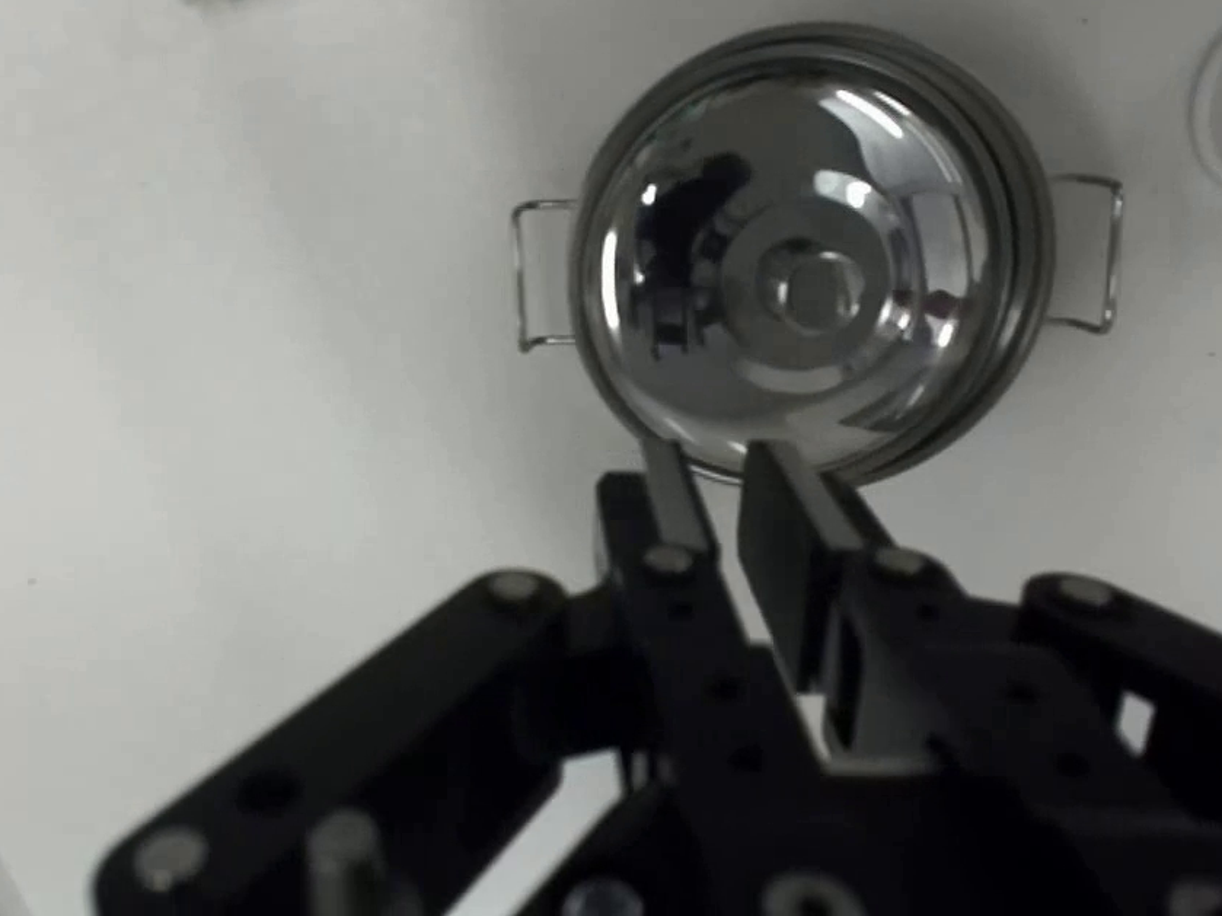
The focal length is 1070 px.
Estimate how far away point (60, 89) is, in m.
0.26
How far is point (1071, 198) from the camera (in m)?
0.25
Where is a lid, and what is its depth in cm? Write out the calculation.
Location: (811, 229)
Edge pixels: (576, 245), (1049, 261)
Size in the image = √((1049 - 576)² + (261 - 245)²) = 473 px
True size ≈ 9.3 cm
Depth = focal length × true size / size in the image = 1070 × 9.3 / 473 = 21.0 cm
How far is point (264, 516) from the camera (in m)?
0.29
